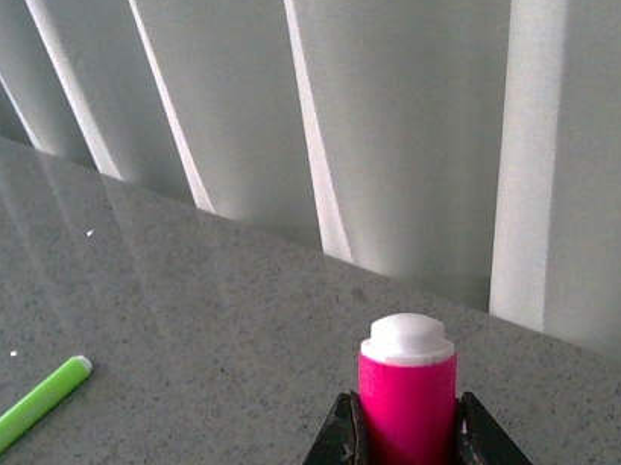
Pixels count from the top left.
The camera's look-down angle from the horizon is 33°.
